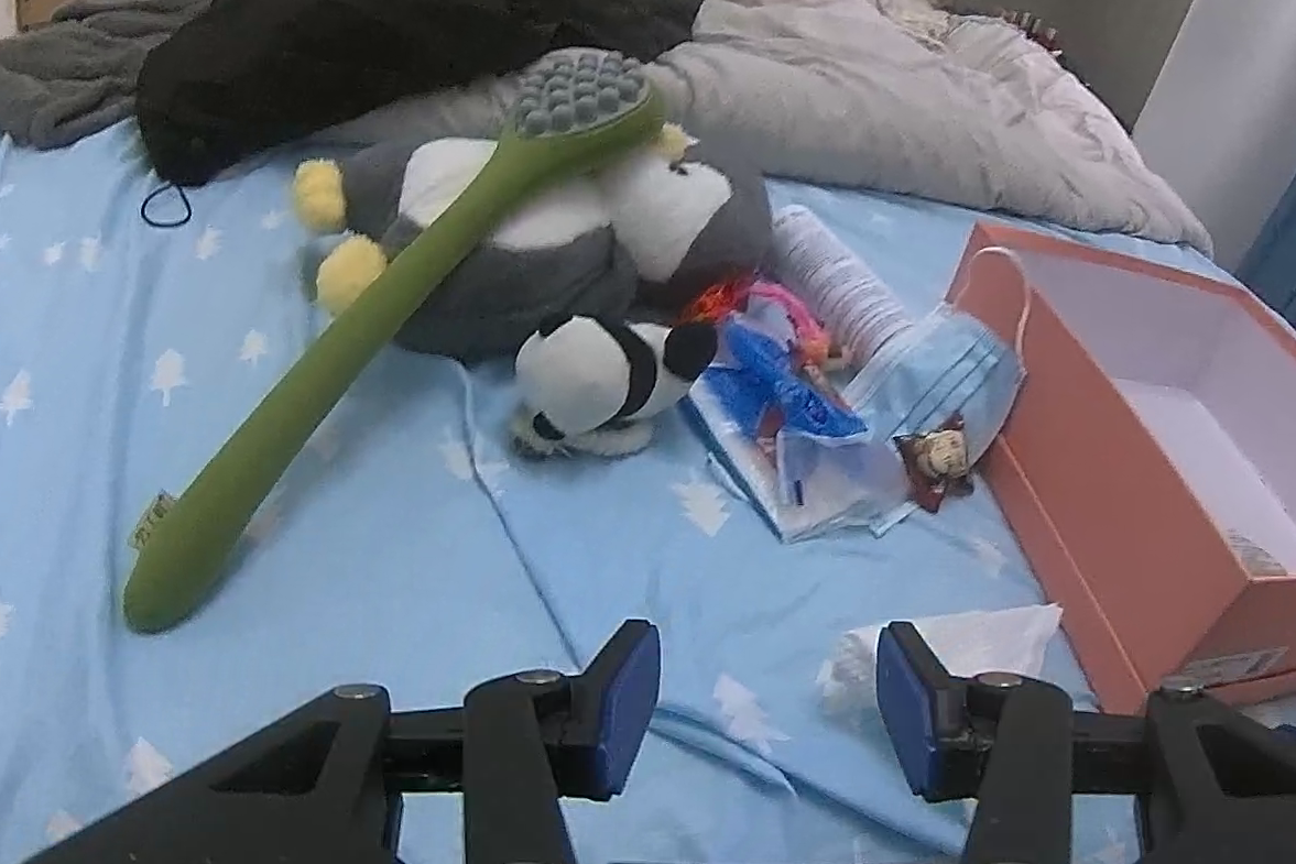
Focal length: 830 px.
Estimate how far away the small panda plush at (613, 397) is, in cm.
44.9
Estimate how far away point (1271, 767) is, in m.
0.076
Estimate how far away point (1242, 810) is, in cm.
6.4
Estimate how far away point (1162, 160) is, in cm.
199.5
